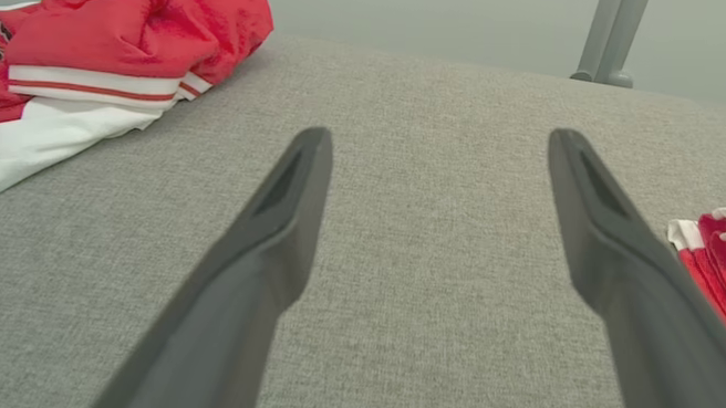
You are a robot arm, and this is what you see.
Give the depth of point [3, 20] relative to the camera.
Estimated at 325 mm.

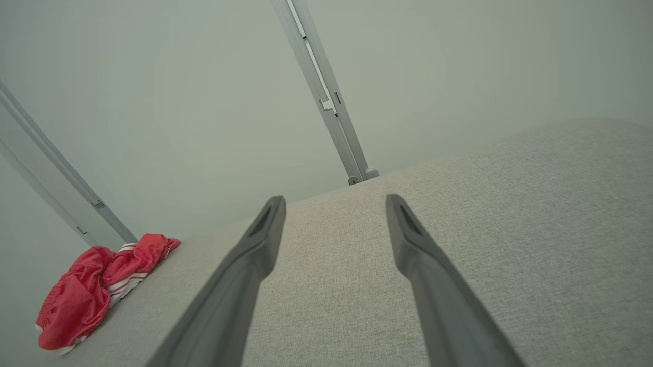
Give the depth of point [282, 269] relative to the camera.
Estimated at 339 mm.

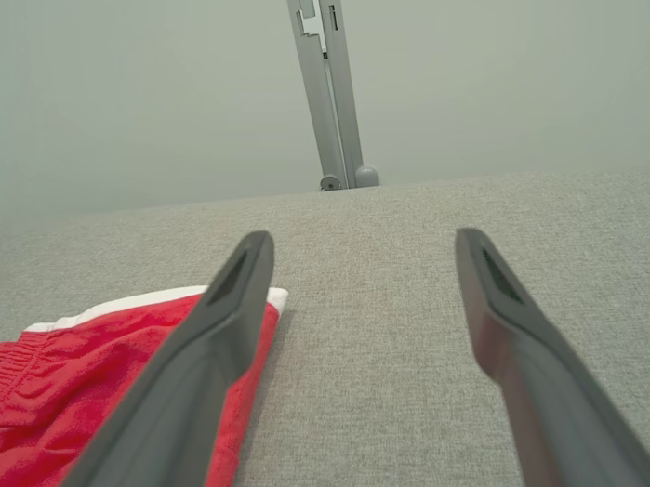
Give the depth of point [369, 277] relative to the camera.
Estimated at 310 mm.

